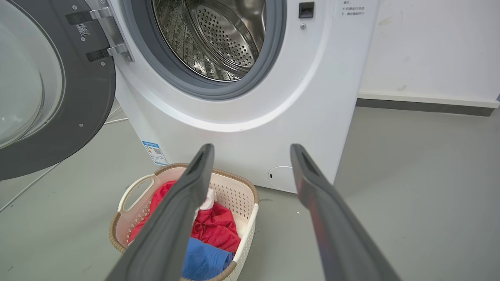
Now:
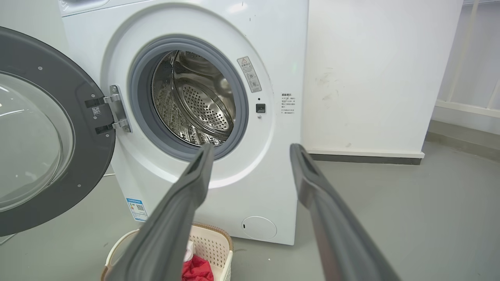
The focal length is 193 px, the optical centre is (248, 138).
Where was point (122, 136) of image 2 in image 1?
[124, 66]
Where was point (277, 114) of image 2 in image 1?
[334, 16]
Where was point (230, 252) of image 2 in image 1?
[255, 205]
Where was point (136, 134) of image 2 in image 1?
[139, 63]
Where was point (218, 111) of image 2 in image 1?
[242, 42]
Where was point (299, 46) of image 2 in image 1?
out of view
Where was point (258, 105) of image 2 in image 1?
[302, 5]
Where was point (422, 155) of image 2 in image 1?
[497, 104]
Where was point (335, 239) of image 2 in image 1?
on the gripper
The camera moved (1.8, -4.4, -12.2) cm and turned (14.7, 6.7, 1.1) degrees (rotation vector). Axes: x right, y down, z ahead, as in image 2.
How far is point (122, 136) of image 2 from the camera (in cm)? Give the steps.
Match in image 1: (124, 66)
Lens distortion: small
With the camera's turn undone = (124, 66) rotated by (-14.7, -6.7, -1.1) degrees = (97, 118)
Parallax in x = 97 - 122 = -25 px
Pixels from centre = 97 - 248 = -151 px
Depth = (focal length * move right - pixels from centre * move ahead) / parallax = (193 * 1.8 - (-151) * (-12.2)) / (-25) = (347.4 - 1842.2) / (-25) = -1494.8 / (-25) = 59.8 cm
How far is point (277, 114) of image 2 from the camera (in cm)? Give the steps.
Match in image 1: (334, 16)
Lens distortion: small
With the camera's turn undone = (334, 16) rotated by (-14.7, -6.7, -1.1) degrees = (299, 79)
Parallax in y = 79 - 114 = -35 px
Pixels from centre = 79 - 138 = -59 px
Depth = (focal length * move down - pixels from centre * move ahead) / parallax = (193 * (-4.4) - (-59) * (-12.2)) / (-35) = (-849.2 - 719.8) / (-35) = -1569 / (-35) = 44.8 cm
